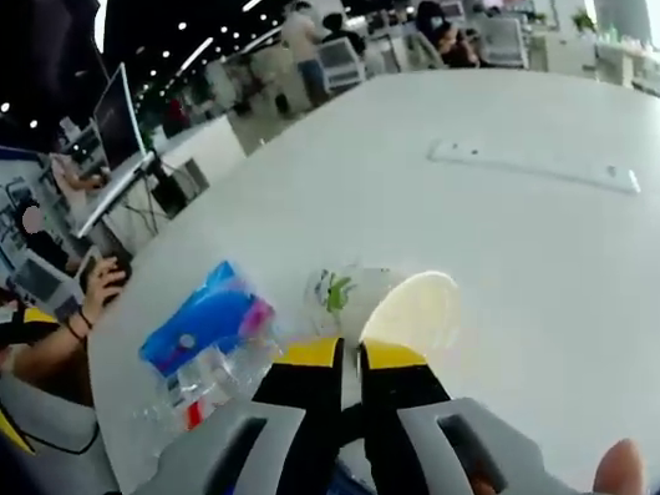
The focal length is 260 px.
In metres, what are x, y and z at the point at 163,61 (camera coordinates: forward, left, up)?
(3.095, 3.026, 3.135)

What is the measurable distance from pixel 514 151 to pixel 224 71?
5.14 metres

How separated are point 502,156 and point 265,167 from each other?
1.382 feet

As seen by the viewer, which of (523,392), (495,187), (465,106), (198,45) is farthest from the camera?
(198,45)

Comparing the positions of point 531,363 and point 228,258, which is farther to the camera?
point 228,258

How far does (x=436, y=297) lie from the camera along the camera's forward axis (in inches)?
4.81

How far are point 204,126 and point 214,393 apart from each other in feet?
6.75

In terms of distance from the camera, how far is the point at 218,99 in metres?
3.97

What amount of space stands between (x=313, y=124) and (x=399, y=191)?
0.43 meters

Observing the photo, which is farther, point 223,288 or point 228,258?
point 228,258

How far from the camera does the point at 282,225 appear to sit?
33.1 cm

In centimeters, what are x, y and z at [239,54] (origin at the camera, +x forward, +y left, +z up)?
(356.3, 167.6, 334.8)

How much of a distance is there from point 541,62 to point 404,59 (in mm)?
1783

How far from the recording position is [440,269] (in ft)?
0.66

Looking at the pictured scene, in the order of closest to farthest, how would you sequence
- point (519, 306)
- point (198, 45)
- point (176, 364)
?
1. point (519, 306)
2. point (176, 364)
3. point (198, 45)

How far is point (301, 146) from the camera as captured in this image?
0.52m

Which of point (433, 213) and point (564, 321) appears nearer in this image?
point (564, 321)

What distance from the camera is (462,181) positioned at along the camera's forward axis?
0.27 meters

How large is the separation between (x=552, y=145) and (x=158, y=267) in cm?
63.4

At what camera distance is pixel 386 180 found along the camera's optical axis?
0.32 m

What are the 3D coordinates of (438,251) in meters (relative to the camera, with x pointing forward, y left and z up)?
(0.215, -0.094, -0.004)

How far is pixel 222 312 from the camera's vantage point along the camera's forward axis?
0.23 metres

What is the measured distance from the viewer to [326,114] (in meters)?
0.65
